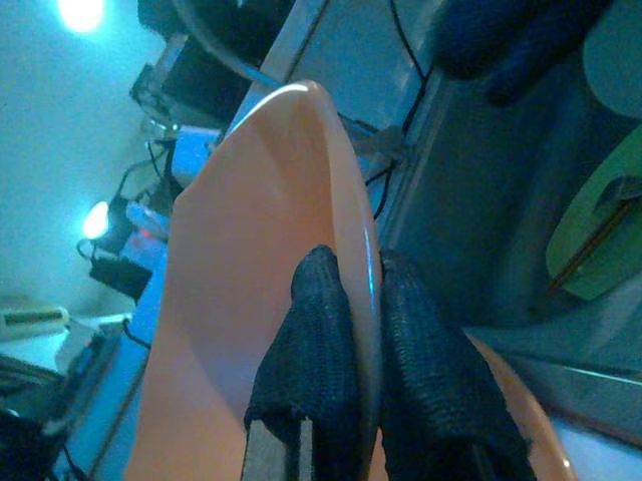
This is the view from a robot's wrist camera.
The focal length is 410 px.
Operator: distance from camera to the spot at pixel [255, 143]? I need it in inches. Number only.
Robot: 6.6
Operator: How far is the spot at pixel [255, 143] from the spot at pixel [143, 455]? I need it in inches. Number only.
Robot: 6.8
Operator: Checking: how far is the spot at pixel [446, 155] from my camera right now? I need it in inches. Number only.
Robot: 19.7
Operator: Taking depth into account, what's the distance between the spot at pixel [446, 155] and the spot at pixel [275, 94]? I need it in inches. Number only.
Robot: 15.8
